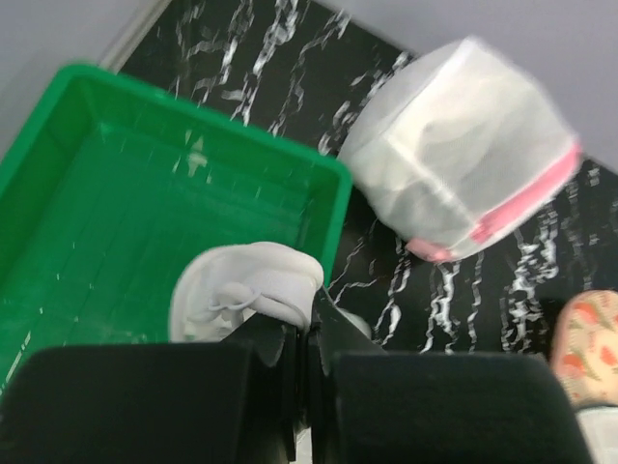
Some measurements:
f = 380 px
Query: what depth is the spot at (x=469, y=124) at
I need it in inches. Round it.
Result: 12 inches from the camera.
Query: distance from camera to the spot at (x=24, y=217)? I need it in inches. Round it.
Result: Roughly 11 inches.
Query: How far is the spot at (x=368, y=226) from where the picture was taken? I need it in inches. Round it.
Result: It's about 16 inches away.
